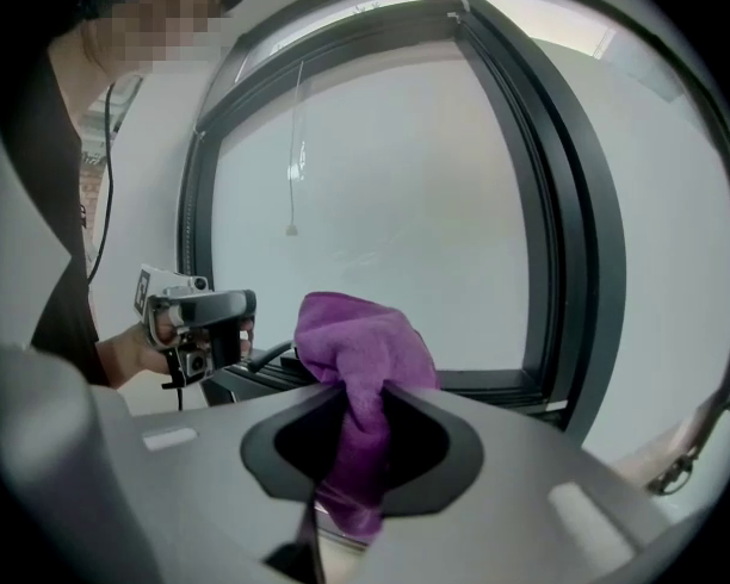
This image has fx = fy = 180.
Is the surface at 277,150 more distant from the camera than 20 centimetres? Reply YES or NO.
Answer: YES.
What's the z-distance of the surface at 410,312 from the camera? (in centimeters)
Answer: I'd estimate 33.3 centimetres.
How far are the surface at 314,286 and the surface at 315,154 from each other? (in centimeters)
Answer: About 31.2 centimetres, straight-line.
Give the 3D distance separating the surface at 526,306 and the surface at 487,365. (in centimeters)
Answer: They're about 13.2 centimetres apart.
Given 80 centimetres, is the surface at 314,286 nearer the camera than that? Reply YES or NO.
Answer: YES.
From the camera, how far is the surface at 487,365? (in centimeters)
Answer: Depth: 29.3 centimetres.
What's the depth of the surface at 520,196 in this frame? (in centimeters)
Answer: Around 23.7 centimetres.
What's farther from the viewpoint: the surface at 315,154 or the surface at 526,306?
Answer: The surface at 315,154 is the more distant one.
